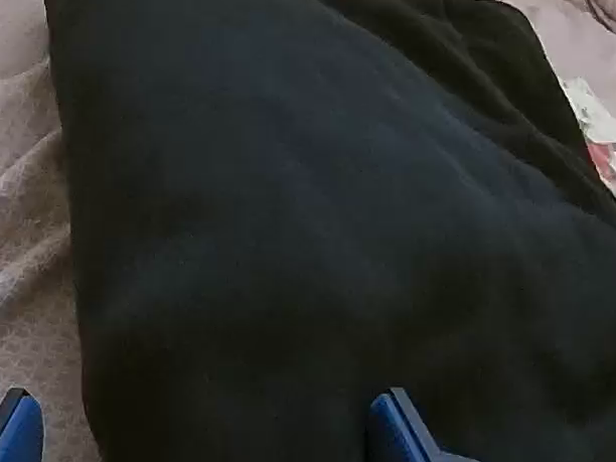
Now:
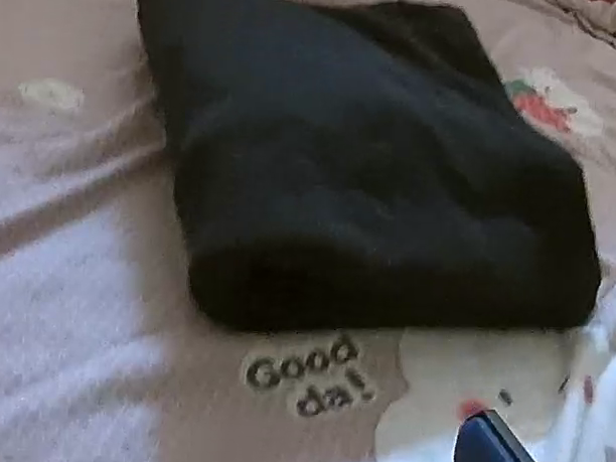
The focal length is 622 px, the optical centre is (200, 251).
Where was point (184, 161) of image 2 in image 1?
[101, 369]
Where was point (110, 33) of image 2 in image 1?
[2, 8]
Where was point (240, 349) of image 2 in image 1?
out of view
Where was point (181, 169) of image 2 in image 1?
[95, 383]
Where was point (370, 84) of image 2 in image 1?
[444, 180]
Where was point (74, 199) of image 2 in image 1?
out of view
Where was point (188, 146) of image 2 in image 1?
[110, 336]
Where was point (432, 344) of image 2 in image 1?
out of view
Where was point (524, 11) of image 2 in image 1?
out of view
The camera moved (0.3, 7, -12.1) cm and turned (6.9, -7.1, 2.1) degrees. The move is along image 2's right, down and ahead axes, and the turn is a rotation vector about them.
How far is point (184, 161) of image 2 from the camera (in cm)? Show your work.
In image 1: (101, 369)
Lens distortion: small
With the camera's turn undone = (101, 369) rotated by (-6.9, 7.1, -2.1) degrees = (183, 449)
Disparity in y = 449 - 161 = 288 px
Pixels from centre = 449 - 251 = 198 px
Depth = (focal length * move down - pixels from centre * move ahead) / disparity = (622 * 7 - 198 * (-12.1)) / 288 = (4354 - (-2395.8)) / 288 = 6749.8 / 288 = 23.4 cm
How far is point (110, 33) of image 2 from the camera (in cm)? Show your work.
In image 1: (2, 8)
Lens distortion: too large to triangulate
Depth by eye ≈ 37.2 cm
